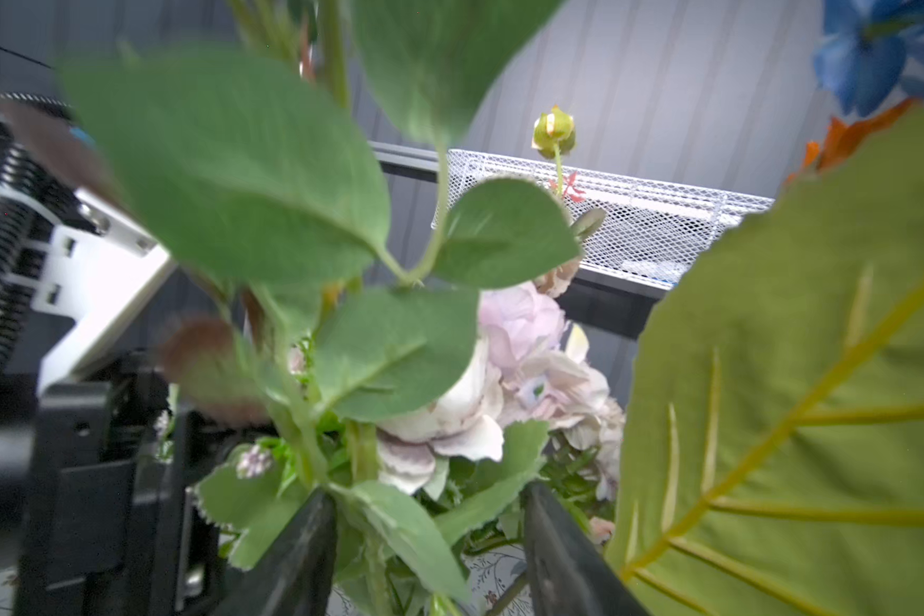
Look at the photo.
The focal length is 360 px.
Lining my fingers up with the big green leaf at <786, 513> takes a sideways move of 7cm to the right.
